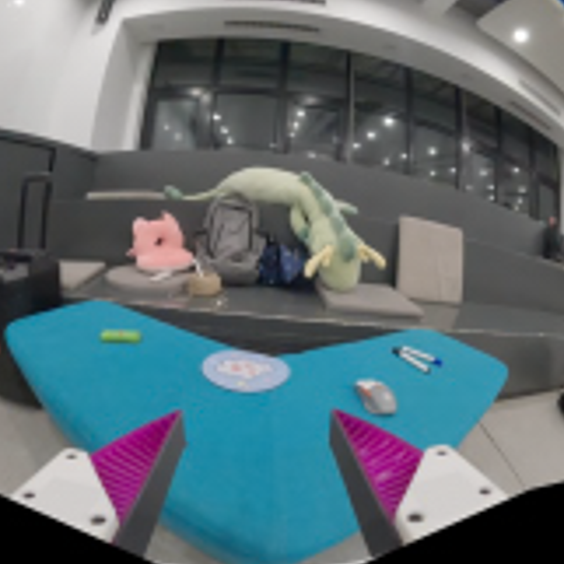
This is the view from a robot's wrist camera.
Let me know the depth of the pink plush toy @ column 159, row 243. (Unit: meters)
Roughly 1.514 meters.
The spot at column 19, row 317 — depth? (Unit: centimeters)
Roughly 71.1 centimeters.
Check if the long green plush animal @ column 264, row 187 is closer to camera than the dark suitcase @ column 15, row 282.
No.
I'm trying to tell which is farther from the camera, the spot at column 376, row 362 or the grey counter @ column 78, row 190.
The grey counter @ column 78, row 190.
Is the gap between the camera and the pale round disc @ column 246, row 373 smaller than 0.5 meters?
No.
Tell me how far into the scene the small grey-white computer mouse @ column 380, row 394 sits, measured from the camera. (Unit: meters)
Roughly 0.573 meters.
